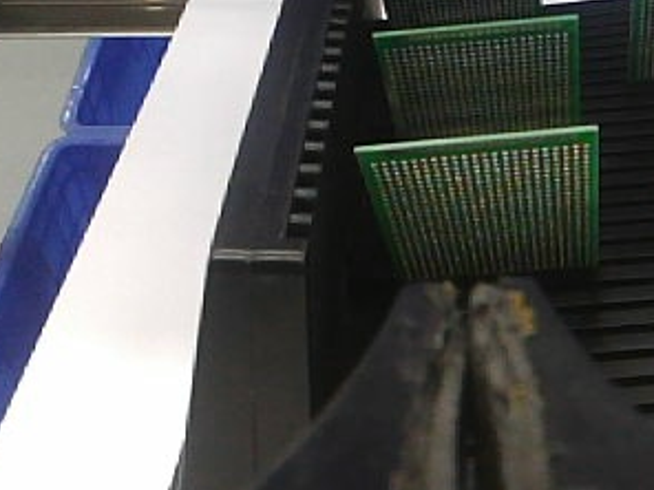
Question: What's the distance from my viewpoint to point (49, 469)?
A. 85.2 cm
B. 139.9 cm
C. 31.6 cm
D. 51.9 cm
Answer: C. 31.6 cm

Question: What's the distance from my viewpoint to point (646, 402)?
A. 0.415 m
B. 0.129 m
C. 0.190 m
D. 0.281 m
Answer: D. 0.281 m

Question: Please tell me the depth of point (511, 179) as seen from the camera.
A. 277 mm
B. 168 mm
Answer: A. 277 mm

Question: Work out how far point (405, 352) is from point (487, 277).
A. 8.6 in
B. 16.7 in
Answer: A. 8.6 in

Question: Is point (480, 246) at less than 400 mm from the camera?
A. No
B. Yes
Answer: B. Yes

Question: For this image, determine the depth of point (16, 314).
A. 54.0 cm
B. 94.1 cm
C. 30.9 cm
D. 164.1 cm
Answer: B. 94.1 cm

